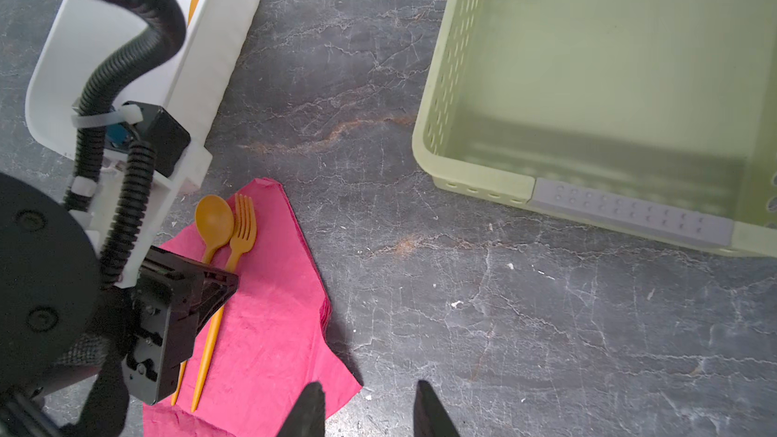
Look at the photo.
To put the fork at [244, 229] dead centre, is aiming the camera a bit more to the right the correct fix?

No.

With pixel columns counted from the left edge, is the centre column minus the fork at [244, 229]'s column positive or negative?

Positive.

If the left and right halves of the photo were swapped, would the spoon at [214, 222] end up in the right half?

Yes.

